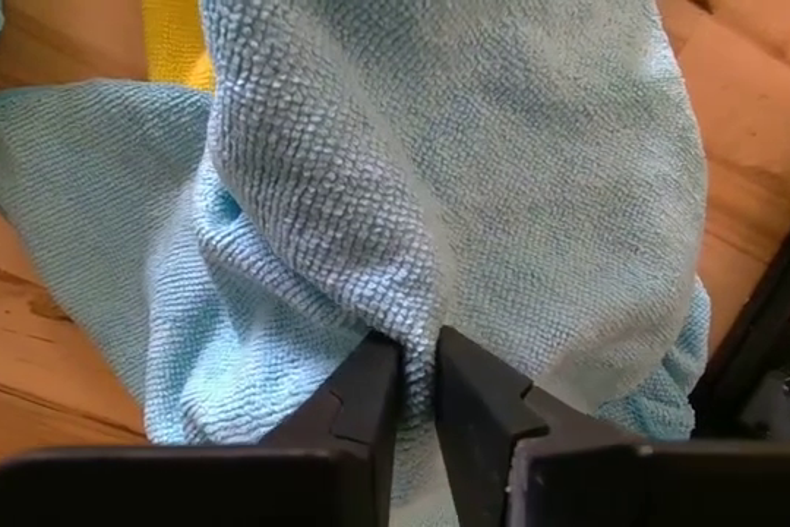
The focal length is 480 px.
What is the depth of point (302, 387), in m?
0.109
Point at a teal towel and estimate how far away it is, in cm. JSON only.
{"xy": [483, 174], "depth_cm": 12.4}
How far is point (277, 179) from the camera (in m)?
0.099
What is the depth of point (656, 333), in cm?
14.8
